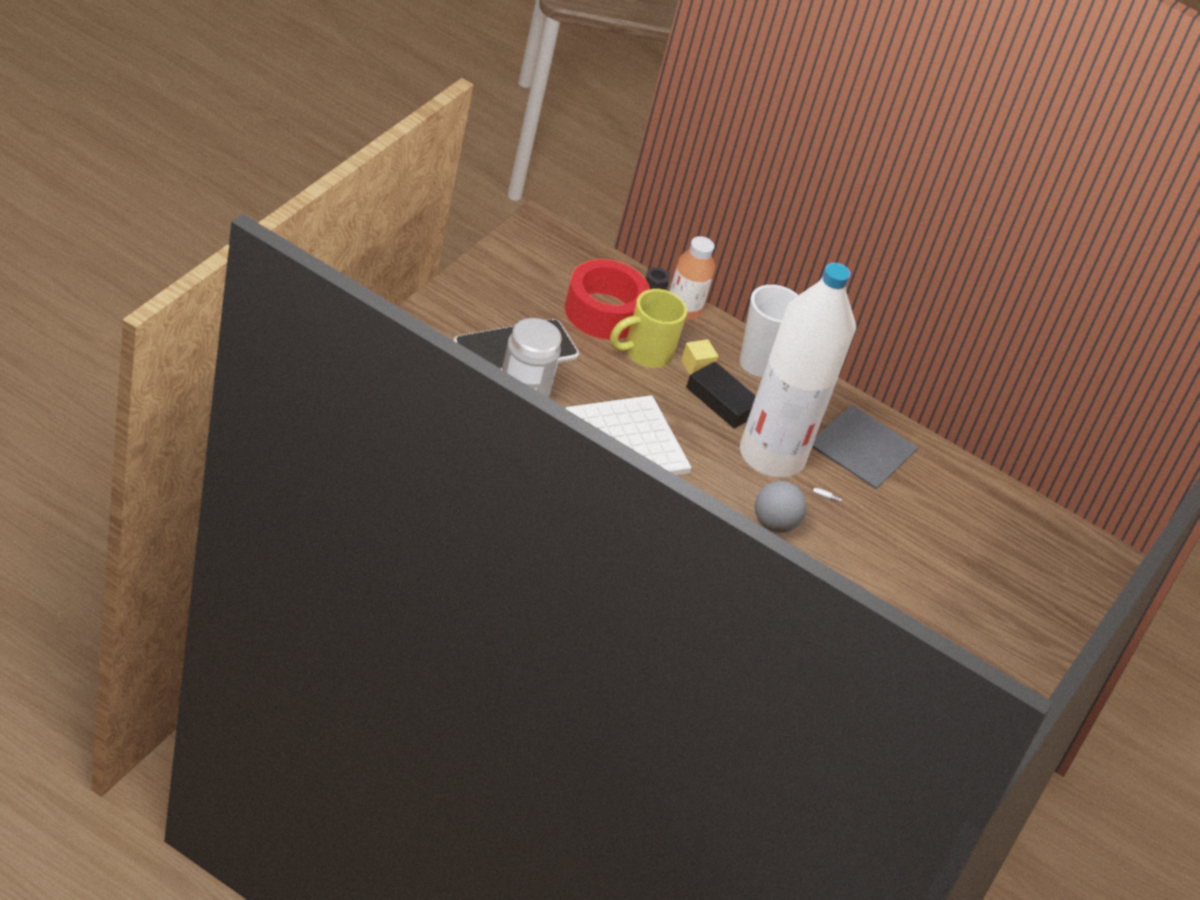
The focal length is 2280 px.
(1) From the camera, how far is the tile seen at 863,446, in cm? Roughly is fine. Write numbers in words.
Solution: Two hundred ninety-seven centimetres
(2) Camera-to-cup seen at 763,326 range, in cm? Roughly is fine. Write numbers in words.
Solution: Two hundred ninety-six centimetres
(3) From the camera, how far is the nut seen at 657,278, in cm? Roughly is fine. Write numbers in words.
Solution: Three hundred thirteen centimetres
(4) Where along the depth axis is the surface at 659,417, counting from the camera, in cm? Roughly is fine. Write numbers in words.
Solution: Two hundred ninety-one centimetres
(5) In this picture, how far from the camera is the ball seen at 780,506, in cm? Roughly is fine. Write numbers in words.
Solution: Two hundred seventy-nine centimetres
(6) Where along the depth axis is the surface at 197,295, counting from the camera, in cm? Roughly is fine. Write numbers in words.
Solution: Two hundred seventy-eight centimetres
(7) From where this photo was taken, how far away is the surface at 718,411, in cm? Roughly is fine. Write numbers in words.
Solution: Two hundred ninety-five centimetres
